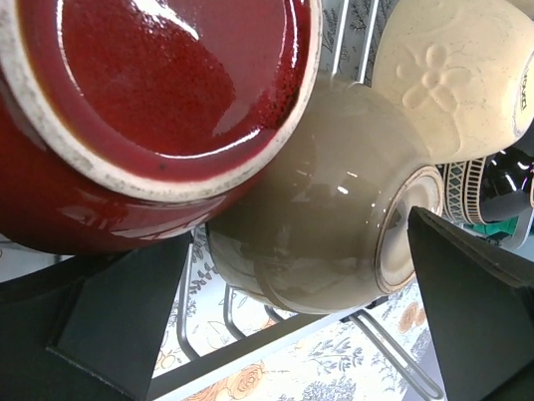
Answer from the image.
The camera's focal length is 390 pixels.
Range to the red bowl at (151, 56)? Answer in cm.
I'd estimate 6.0 cm.
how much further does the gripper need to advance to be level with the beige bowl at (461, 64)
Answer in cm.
7.6 cm forward.
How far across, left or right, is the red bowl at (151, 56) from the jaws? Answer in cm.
Close to 2.2 cm to the left.
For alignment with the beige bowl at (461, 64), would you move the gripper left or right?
Looks like right.
